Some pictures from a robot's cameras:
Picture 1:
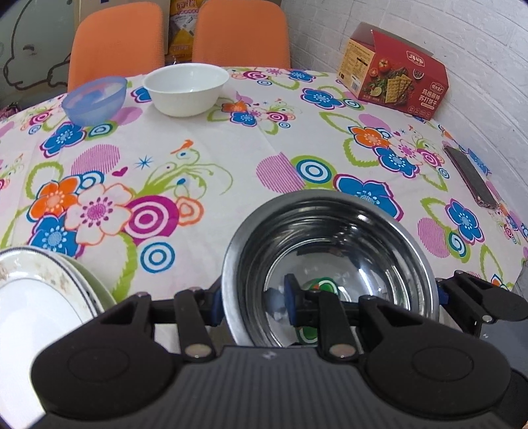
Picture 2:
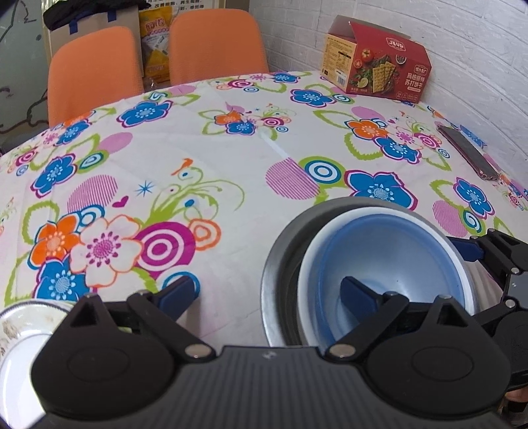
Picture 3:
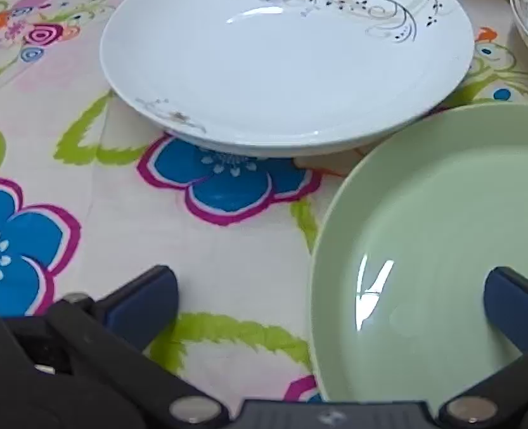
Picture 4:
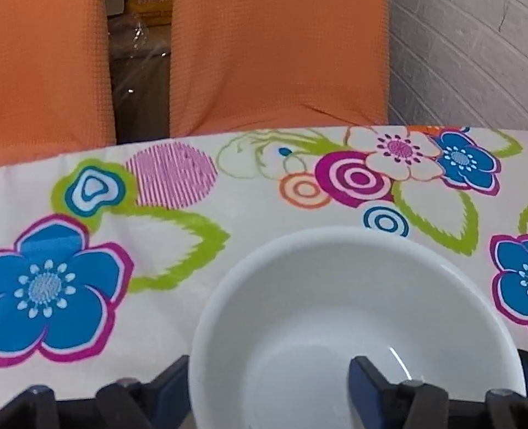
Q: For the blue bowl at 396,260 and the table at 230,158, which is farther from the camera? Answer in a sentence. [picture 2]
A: Of the two, the blue bowl at 396,260 and the table at 230,158, the farther is the table.
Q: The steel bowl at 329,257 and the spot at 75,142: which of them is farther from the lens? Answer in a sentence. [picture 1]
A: Between the steel bowl at 329,257 and the spot at 75,142, the one lying at greater depth is the spot at 75,142.
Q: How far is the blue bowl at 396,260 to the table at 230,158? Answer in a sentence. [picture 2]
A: The distance separating the blue bowl at 396,260 and the table at 230,158 is roughly 191 millimetres.
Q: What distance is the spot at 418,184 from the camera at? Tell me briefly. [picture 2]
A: The spot at 418,184 is at a depth of 264 millimetres.
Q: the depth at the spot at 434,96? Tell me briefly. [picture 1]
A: The spot at 434,96 is at a depth of 429 millimetres.
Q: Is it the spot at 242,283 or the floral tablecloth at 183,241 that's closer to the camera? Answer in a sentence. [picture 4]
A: The nearer to the camera, of the spot at 242,283 and the floral tablecloth at 183,241, is the spot at 242,283.
